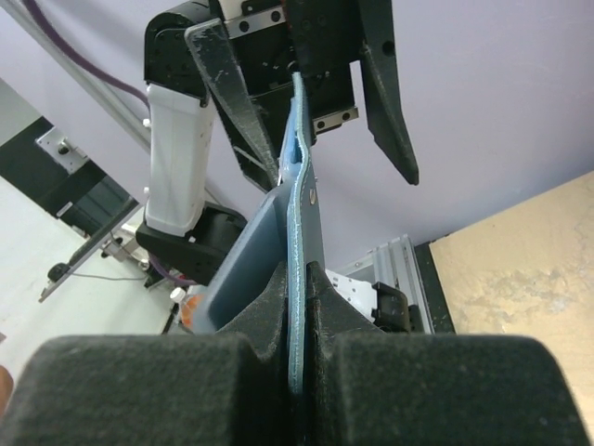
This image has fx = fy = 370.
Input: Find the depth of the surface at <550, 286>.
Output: about 53.5 centimetres
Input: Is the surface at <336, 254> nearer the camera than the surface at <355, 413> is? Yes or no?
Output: no
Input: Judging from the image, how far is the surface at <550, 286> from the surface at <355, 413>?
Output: about 62.5 centimetres
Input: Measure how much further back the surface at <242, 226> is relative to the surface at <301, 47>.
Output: about 24.9 centimetres
